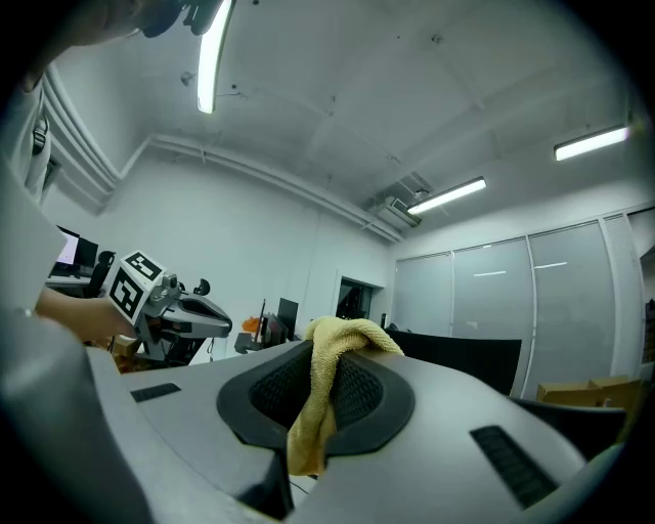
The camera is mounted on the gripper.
Estimate the camera's range to the surface at (389, 294). I need it in m. Number only. -> 3.11
Estimate the camera's range to the surface at (404, 268). I need it in m. Number only. -> 2.97
Estimate the camera's range to the surface at (251, 263). I need it in m. Number only. -> 2.08
Estimate the camera's range to the surface at (320, 252). I need it in m. Number only. -> 2.63
Estimate the camera's range to the surface at (307, 158). I need it in m. Number only. -> 2.20
Estimate the camera's range to the surface at (342, 160). I need it in m. Number only. -> 2.36
What's the camera's distance to the surface at (400, 226)? I need it in m. Number only. -> 3.10
The surface at (307, 158) and the surface at (400, 226): distance? I need it in m. Number only. -> 2.29
